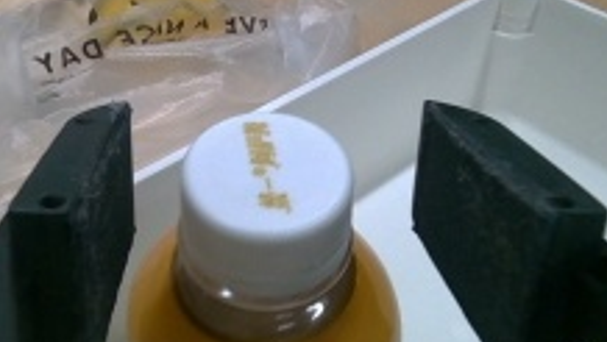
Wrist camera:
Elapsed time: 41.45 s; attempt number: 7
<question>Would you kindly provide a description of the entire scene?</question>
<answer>A capped bottle with amber-coloured contents stands between two dark gripper jaws. A white, walled container is visible behind and to the right of it. A translucent plastic bag bearing dark lettering lies on a tan surface in the upper left.</answer>
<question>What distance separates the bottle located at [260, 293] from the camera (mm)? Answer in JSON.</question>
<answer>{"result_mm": 85}</answer>
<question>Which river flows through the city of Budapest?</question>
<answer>The Danube flows through Budapest.</answer>
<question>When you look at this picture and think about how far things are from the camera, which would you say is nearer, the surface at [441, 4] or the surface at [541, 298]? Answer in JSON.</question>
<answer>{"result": "surface at [541, 298]"}</answer>
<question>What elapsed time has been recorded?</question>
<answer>41.45 s</answer>
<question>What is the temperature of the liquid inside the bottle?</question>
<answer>The temperature of the liquid cannot be determined from a photograph.</answer>
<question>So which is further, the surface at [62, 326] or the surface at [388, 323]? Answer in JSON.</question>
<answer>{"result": "surface at [388, 323]"}</answer>
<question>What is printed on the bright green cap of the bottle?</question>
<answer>The cap is white, not green.</answer>
